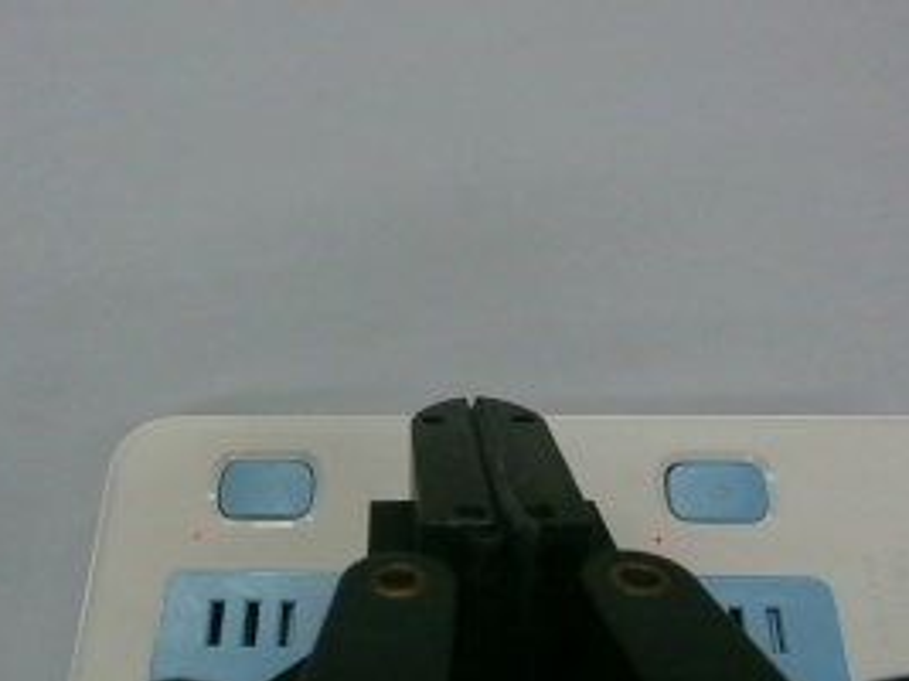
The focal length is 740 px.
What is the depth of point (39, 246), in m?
0.203
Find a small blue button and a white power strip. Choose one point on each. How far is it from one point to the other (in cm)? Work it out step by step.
Small blue button: at (716, 488), depth ≈ 13.6 cm
White power strip: at (869, 519), depth ≈ 13.2 cm
Difference across the image ≈ 2.7 cm
Depth difference = 13.6 - 13.2 = 0.4 cm
Distance = √(difference across the image² + depth difference²) = √(2.7² + 0.4²) = 2.7 cm
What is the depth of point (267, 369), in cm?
18.4
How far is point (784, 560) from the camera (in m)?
0.130
